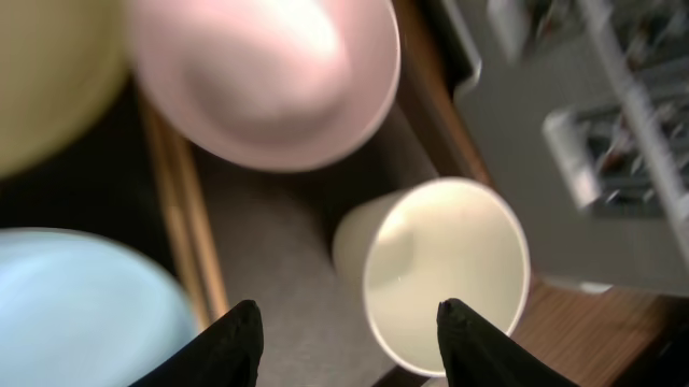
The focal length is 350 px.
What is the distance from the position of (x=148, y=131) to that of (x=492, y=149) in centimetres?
20.2

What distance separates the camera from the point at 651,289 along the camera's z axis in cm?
18.3

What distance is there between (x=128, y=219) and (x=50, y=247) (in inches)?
1.35

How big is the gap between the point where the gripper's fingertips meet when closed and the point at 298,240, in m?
0.113

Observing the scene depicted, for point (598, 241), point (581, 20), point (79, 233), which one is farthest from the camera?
point (598, 241)

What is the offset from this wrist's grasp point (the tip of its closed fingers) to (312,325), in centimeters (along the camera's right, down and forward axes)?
(-2.0, 4.4, 11.2)

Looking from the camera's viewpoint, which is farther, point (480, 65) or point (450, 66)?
point (450, 66)

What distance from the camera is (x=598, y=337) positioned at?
27.4cm

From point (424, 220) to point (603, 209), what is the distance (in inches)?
3.70

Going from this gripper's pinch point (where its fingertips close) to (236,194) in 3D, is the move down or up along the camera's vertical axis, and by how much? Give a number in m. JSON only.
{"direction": "up", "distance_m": 0.034}

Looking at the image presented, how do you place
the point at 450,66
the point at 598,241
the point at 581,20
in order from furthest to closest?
the point at 450,66
the point at 598,241
the point at 581,20

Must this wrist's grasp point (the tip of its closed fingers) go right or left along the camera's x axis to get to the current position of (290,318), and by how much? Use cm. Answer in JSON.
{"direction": "left", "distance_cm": 3.2}

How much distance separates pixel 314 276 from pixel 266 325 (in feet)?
0.126

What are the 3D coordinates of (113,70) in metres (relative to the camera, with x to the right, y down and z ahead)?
(-0.119, -0.063, 0.176)

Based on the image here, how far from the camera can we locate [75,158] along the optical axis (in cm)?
17.2

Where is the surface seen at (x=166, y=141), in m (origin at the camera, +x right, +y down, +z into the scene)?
(-0.096, -0.028, 0.184)

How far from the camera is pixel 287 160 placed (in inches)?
6.39

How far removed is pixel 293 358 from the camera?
204 mm

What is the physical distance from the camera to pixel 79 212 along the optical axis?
6.77 inches

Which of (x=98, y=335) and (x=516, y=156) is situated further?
(x=516, y=156)

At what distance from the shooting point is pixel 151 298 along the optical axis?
17.8cm

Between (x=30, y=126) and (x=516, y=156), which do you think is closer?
(x=30, y=126)

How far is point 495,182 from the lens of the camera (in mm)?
237

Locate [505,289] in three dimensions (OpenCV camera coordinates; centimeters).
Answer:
(7.4, 4.5, 16.2)

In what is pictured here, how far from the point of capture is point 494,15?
0.574 ft

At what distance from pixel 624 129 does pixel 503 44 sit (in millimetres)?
70

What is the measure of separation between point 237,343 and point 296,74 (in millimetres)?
159
